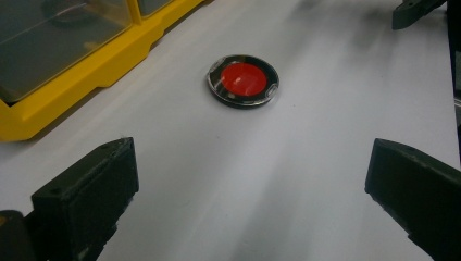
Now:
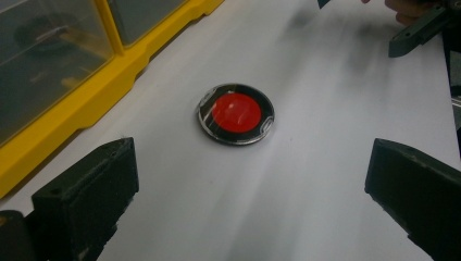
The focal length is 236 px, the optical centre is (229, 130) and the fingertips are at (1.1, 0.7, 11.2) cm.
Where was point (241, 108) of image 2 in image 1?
[248, 76]
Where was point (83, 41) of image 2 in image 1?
[105, 12]
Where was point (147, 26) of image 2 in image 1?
[163, 0]
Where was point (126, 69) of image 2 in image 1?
[143, 36]
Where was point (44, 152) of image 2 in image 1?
[66, 103]
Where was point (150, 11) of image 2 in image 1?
out of view
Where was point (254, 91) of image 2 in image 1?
[261, 62]
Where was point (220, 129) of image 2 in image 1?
[228, 93]
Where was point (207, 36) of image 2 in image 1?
[218, 15]
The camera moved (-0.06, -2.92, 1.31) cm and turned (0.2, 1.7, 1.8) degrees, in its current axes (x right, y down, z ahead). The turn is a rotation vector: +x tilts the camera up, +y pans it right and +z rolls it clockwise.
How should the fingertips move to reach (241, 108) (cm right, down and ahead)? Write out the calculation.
Same point in image 1: (248, 76)
Lens distortion: small
Without the rotation = (248, 76) rotated by (-0.2, -1.7, -1.8) degrees = (239, 77)
Parallax in y = 77 - 108 = -31 px
Pixels from centre = 77 - 130 = -53 px
Depth = (focal length * move down - pixels from centre * move ahead) / parallax = (236 * (-2.92) - (-53) * 1.31) / (-31) = (-689.12 - (-69.43)) / (-31) = -619.69 / (-31) = 20.0 cm
Right of the camera = (x - centre x) * depth / focal length = (241 - 229) * 20.0 / 236 = 1.0 cm
Down from the camera = (y - centre y) * depth / focal length = (108 - 130) * 20.0 / 236 = -1.9 cm
From the fingertips = (right, down, depth) - fingertips = (1.0, -1.9, 20.0) - (1.1, 0.7, 11.2) = (-0.1, -2.6, 8.8) cm
Between the fingers? no
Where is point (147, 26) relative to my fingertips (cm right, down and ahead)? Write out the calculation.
Same point in image 1: (163, 0)
Lens distortion: small
Without the rotation = (163, 0) rotated by (-0.2, -1.7, -1.8) degrees = (151, 2)
Parallax in y = 2 - 26 = -24 px
Pixels from centre = 2 - 130 = -128 px
Depth = (focal length * move down - pixels from centre * move ahead) / parallax = (236 * (-2.92) - (-128) * 1.31) / (-24) = (-689.12 - (-167.68)) / (-24) = -521.44 / (-24) = 21.7 cm
Right of the camera = (x - centre x) * depth / focal length = (147 - 229) * 21.7 / 236 = -7.5 cm
Down from the camera = (y - centre y) * depth / focal length = (26 - 130) * 21.7 / 236 = -9.6 cm
From the fingertips = (right, down, depth) - fingertips = (-7.5, -9.6, 21.7) - (1.1, 0.7, 11.2) = (-8.6, -10.3, 10.5) cm
Between the fingers? no
